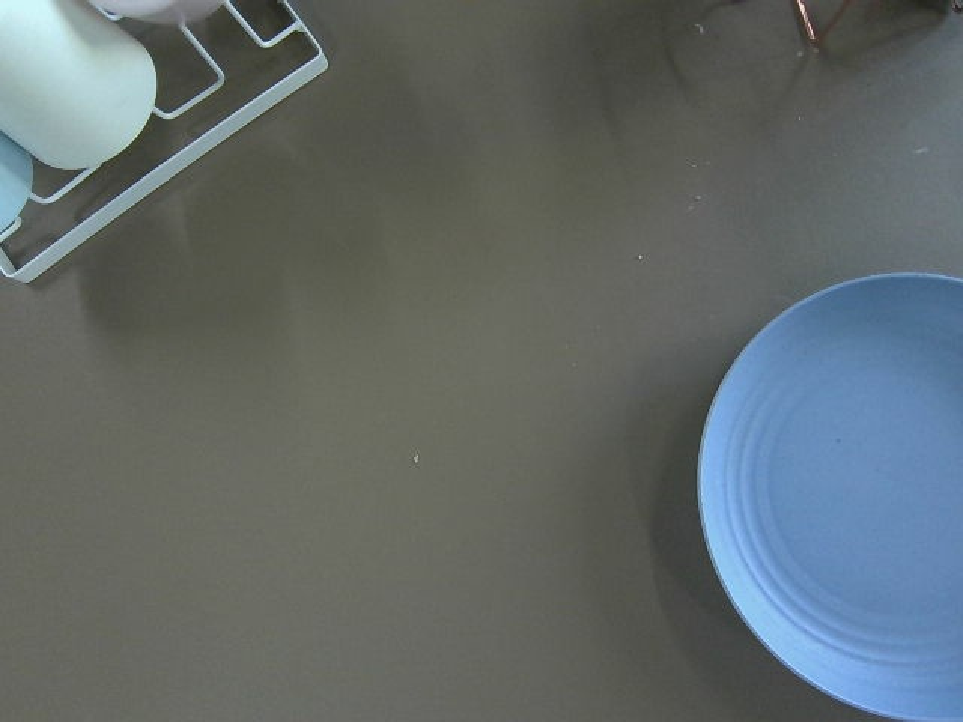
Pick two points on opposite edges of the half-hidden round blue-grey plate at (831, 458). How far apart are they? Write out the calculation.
Physical span ≈ 20.6 cm
Edge pixels: (830, 288), (830, 694)
Span in pixels = 694 - 288 = 406 px
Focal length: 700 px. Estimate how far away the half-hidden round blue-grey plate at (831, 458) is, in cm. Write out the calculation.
Distance from the camera = focal length · physical span / span in pixels = 700 · 20.6 / 406 = 35.5 cm
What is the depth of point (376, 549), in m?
0.388
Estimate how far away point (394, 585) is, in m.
0.385
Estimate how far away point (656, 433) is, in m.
0.390
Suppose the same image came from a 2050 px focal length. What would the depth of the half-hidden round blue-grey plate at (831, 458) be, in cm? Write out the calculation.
Distance from the camera = focal length · physical span / span in pixels = 2050 · 20.6 / 406 = 104.0 cm
